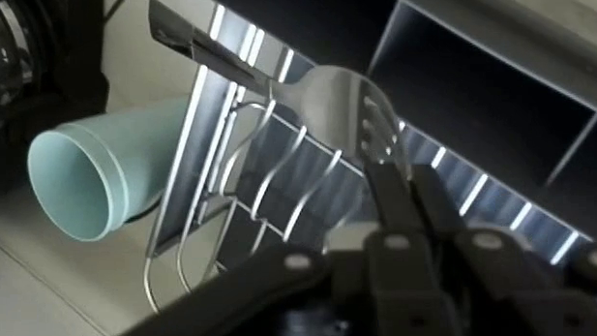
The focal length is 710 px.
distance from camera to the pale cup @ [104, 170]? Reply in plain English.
From the lens, the pale cup @ [104, 170] is about 19.3 in away.
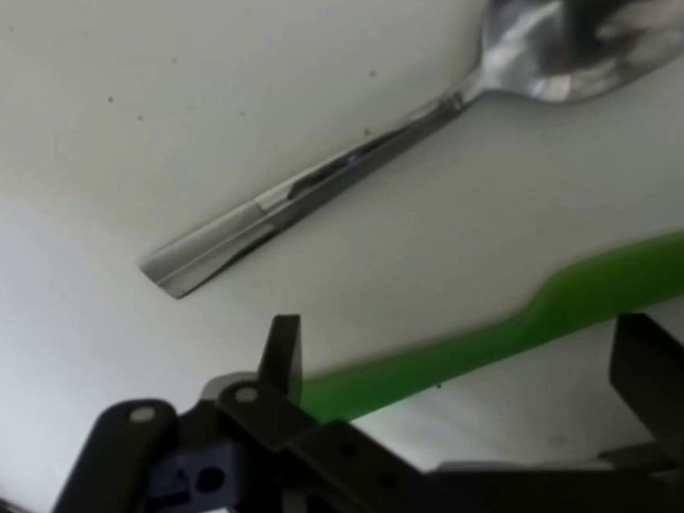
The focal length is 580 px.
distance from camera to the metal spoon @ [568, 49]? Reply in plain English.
From the lens, the metal spoon @ [568, 49] is about 4.6 in away.
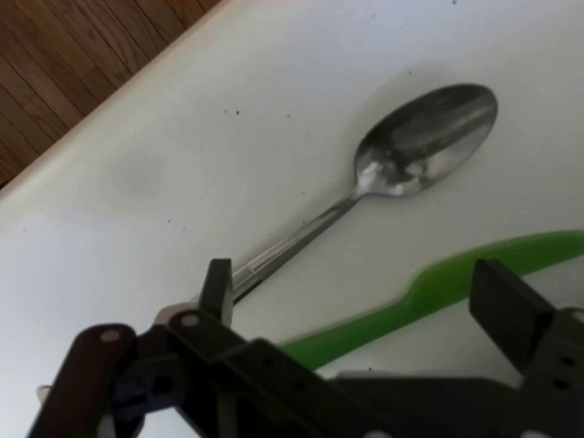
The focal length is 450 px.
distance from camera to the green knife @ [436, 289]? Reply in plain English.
From the lens, the green knife @ [436, 289] is about 8.2 in away.
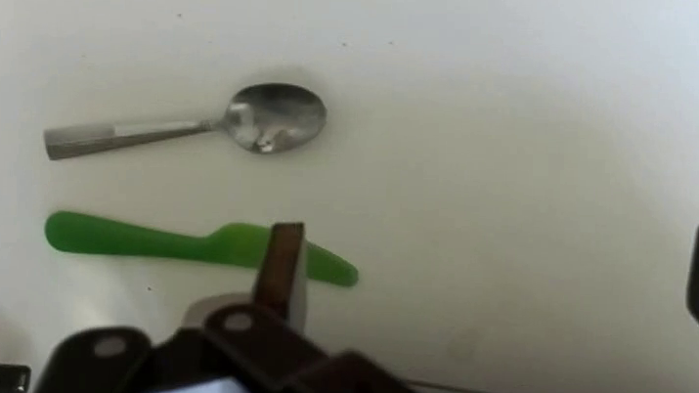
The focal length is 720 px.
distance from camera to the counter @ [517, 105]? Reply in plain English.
From the lens, the counter @ [517, 105] is about 12.9 in away.
